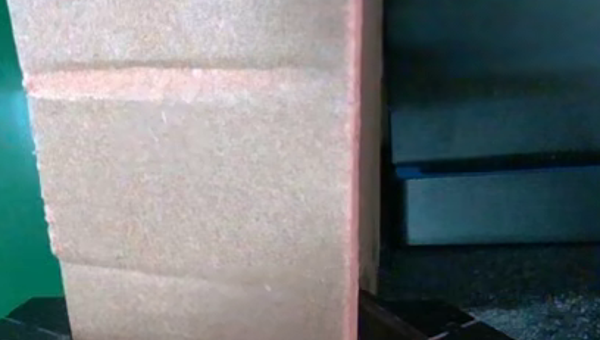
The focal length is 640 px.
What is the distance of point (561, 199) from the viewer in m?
0.374

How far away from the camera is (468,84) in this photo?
0.392 meters

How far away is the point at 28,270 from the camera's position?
4.116 feet

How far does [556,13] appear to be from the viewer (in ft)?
1.239

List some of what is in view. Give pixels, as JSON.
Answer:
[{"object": "small box", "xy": [205, 228]}]

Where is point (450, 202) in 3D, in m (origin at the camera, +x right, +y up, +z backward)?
(0.083, -0.020, -0.386)

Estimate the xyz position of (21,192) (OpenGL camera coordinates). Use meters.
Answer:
(-0.549, -0.039, -1.198)

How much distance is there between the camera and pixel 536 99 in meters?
0.386

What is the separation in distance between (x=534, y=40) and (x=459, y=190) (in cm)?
8.7

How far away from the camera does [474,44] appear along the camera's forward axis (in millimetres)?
387

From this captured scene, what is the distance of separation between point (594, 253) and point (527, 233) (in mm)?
33

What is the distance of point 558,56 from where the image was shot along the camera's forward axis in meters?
0.381

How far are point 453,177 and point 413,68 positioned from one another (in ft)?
0.218

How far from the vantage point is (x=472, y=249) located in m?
0.377
